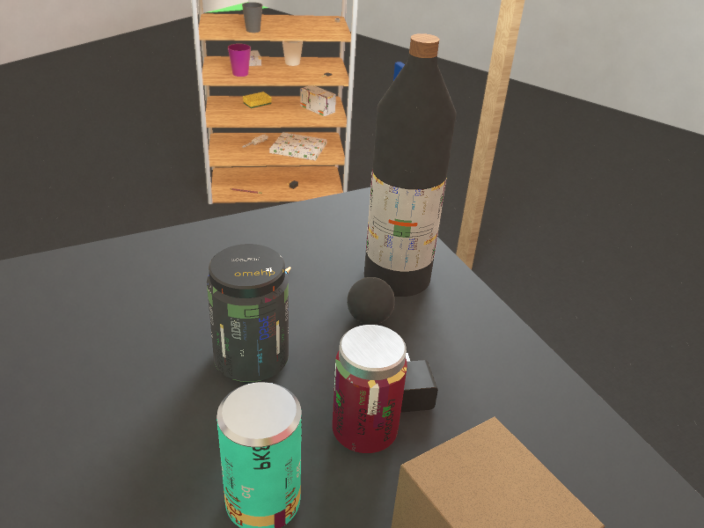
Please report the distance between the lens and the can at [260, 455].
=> Maybe 0.506 metres.
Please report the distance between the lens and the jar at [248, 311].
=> Maybe 0.647 metres.
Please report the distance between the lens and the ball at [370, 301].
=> Maybe 0.760 metres.
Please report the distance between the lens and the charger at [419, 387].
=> Maybe 0.672 metres.
